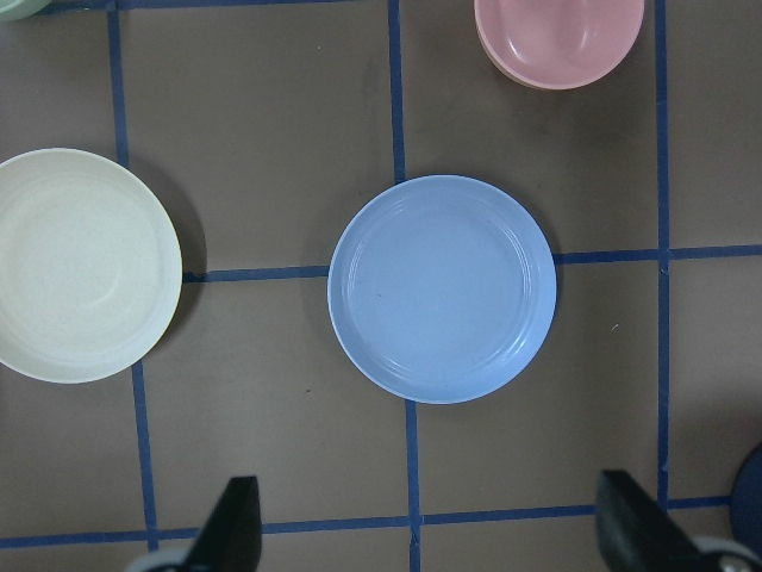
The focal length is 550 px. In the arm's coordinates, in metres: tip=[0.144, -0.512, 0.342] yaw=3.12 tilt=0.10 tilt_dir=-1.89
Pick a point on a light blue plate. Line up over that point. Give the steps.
Light blue plate: at (443, 273)
Spot straight below the gripper: (388, 343)
Offset right in the image ≈ 0.051 m
Offset up in the image ≈ 0.062 m
Image right, in the arm's axes = (cos(yaw), sin(yaw)) = (cos(3.12), sin(3.12)) = (-1.000, 0.022)
Image up, in the arm's axes = (-sin(yaw), cos(yaw)) = (-0.022, -1.000)
Move = offset right × image right + offset up × image up = 0.051 × (-1.000, 0.022) + 0.062 × (-0.022, -1.000) = (-0.052, -0.061) m
Goal = tip + move = (0.144, -0.512) + (-0.052, -0.061) = (0.092, -0.573) m
Length of the move = √((-0.052)² + (-0.061)²) = 0.080 m
Lined up to begin with (within 0.02 m)? 0.080 ≥ 0.02, so no
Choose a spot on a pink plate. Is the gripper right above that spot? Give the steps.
Pink plate: at (551, 44)
Spot straight below the gripper: (388, 343)
Offset right in the image ≈ 0.148 m
Offset up in the image ≈ 0.260 m
Image right, in the arm's axes = (cos(yaw), sin(yaw)) = (cos(3.12), sin(3.12)) = (-1.000, 0.022)
Image up, in the arm's axes = (-sin(yaw), cos(yaw)) = (-0.022, -1.000)
Move = offset right × image right + offset up × image up = 0.148 × (-1.000, 0.022) + 0.260 × (-0.022, -1.000) = (-0.154, -0.257) m
Goal = tip + move = (0.144, -0.512) + (-0.154, -0.257) = (-0.010, -0.769) m
Length of the move = √((-0.154)² + (-0.257)²) = 0.300 m
Lined up (within 0.02 m)? 0.300 ≥ 0.02, so no
